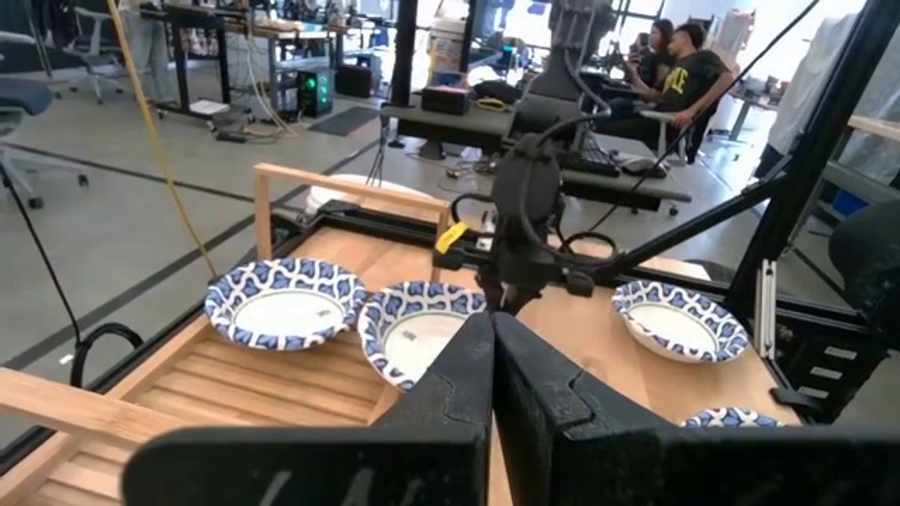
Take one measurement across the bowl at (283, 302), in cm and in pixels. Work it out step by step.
Actual size ~ 17.2 cm
Opposite edges: (204, 305), (362, 305)
Apparent size = 362 - 204 = 158 px
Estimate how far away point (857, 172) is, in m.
2.581
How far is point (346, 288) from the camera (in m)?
0.569
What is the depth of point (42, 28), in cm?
356.0
